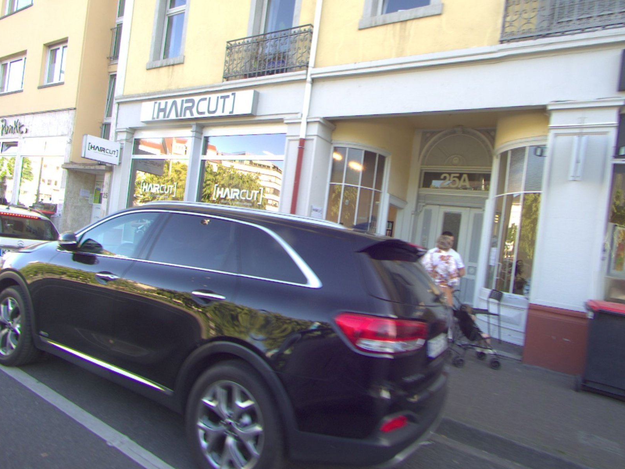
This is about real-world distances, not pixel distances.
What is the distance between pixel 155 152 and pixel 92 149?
6.87ft

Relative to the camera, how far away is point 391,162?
8.33m

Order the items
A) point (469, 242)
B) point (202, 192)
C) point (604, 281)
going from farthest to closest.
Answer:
1. point (202, 192)
2. point (469, 242)
3. point (604, 281)

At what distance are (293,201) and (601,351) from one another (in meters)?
5.35

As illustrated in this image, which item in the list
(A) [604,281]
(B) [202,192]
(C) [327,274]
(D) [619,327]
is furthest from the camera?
(B) [202,192]

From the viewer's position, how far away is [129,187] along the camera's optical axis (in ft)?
37.2

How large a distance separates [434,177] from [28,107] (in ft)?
48.3

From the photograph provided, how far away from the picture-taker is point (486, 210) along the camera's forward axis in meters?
8.54

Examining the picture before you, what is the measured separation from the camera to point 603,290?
5.68 meters

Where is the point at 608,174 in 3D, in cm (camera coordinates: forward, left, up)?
(500, -395, 77)

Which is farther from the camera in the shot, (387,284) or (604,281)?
(604,281)

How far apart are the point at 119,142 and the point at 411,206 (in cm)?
841

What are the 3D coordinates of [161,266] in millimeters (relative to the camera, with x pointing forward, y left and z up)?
(2943, 1134, -233)

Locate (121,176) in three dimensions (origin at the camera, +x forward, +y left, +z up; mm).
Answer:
(11259, 5425, 1569)

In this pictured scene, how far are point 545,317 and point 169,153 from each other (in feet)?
37.9

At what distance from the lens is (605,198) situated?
4.99 meters

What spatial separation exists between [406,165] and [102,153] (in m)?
8.14

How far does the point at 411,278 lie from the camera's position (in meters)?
2.46

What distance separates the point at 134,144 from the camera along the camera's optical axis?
1135 cm

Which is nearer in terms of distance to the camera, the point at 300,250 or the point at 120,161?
the point at 300,250

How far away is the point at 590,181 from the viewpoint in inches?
200

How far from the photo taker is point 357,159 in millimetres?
7965

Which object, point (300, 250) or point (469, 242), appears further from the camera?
point (469, 242)
